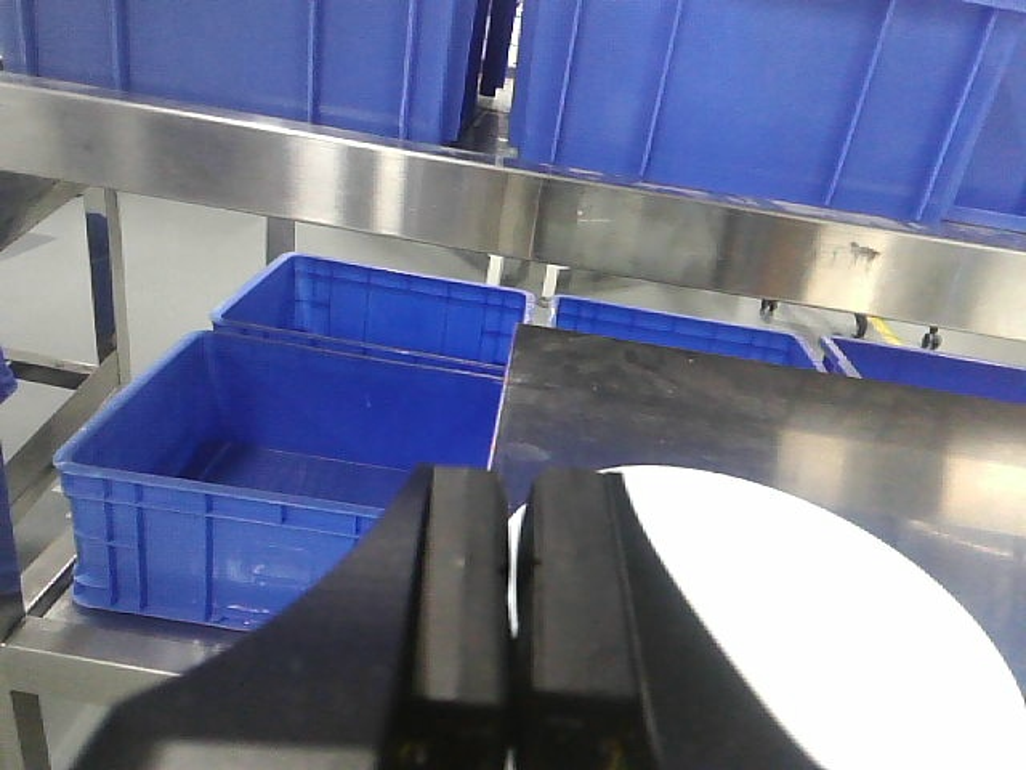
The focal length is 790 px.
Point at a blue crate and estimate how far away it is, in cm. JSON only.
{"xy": [850, 105], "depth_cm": 54.8}
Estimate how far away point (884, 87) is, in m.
0.536
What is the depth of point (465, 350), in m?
1.180
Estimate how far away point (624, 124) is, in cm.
54.3
